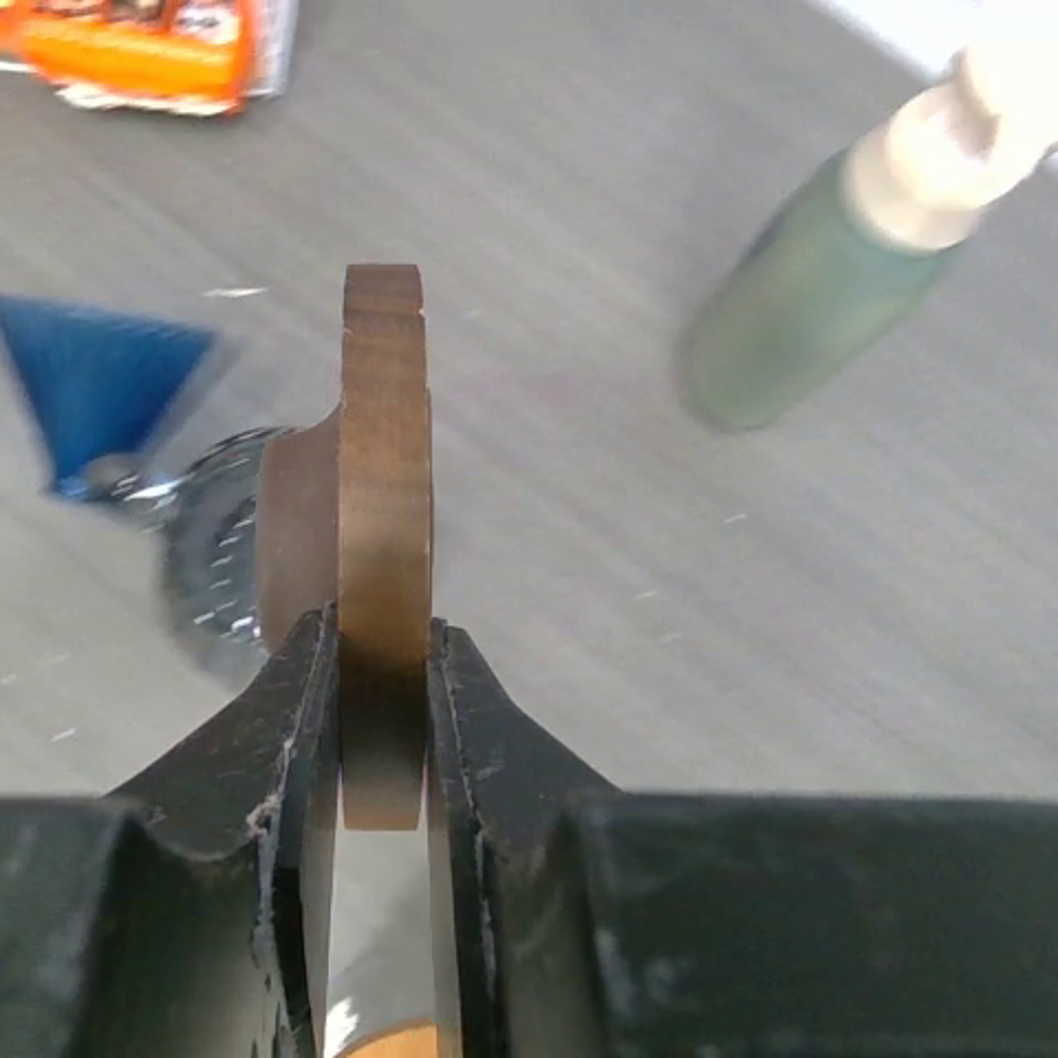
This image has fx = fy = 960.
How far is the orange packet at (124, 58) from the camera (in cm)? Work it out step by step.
Physical size ~ 10.5 cm
Edges: (25, 58), (252, 58)
Size in pixels = 252 - 25 = 227 px
Distance = focal length * physical size / size in pixels = 960 * 10.5 / 227 = 44.4 cm
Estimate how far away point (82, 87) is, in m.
0.446
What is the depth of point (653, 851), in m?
0.033
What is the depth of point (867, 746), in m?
0.419
